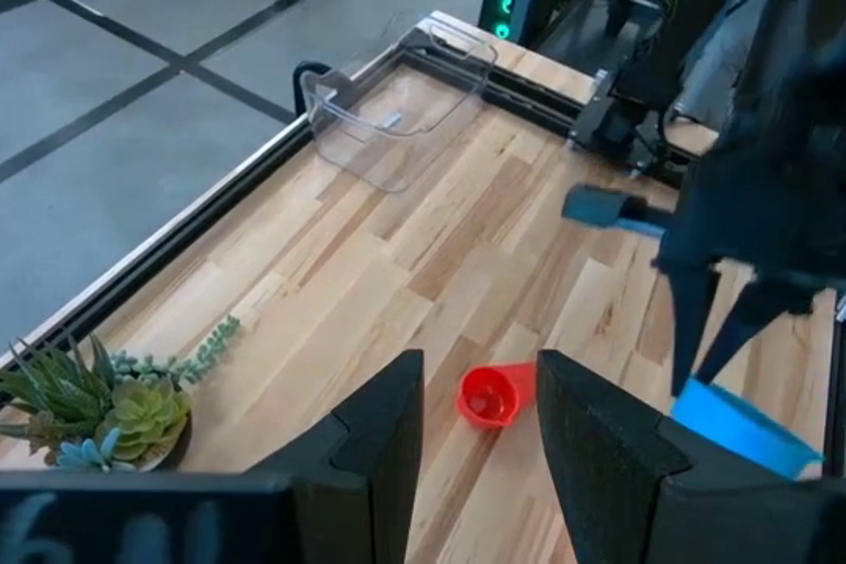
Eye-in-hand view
(1) Which image half, left or right, should the arm drop a lid in so it is on the other side from the plant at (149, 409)?
Solution: Right.
(2) Which direction should the plant be pushed, away from the camera or toward the camera, so it ends up the same distance from the lens as the light blue cup at (713, 412)?
Solution: Toward the camera.
(3) Would light from a torch held at the plant have to travel right or left across the picture to reach the light blue cup at (713, 412)?
Solution: Right.
(4) If this photo is mirrored horizontally, which side of the light blue cup at (713, 412) will the red cup at (497, 386) be on, left or right?
Solution: Right.
